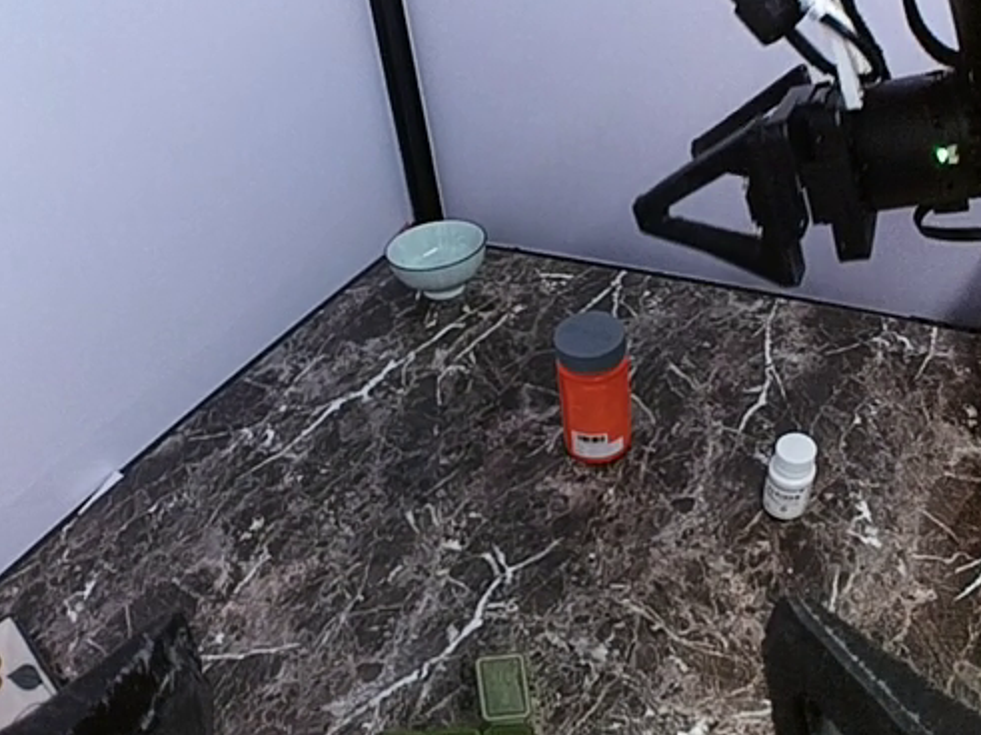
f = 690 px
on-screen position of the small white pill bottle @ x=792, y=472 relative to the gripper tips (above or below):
above
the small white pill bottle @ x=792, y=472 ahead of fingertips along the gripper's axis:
264 mm
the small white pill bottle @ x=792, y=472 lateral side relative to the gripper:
right
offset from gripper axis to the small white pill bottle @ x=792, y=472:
right by 205 mm, down by 188 mm
